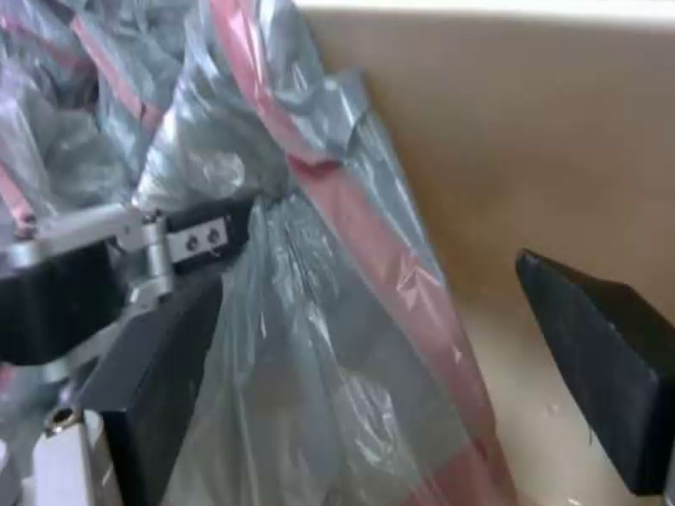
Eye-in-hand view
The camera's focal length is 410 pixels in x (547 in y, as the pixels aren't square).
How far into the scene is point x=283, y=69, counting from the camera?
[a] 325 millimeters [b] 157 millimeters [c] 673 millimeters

b

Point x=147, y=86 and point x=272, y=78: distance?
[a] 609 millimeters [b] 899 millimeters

a

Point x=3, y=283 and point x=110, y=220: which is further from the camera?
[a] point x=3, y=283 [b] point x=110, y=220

b

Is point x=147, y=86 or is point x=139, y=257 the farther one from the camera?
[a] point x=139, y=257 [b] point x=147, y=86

b

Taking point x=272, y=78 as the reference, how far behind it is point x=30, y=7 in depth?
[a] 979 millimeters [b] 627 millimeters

b

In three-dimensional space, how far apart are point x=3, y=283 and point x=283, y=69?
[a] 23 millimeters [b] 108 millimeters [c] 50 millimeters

b

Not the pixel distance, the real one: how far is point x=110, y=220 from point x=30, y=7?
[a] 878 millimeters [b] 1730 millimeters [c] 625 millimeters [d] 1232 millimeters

a

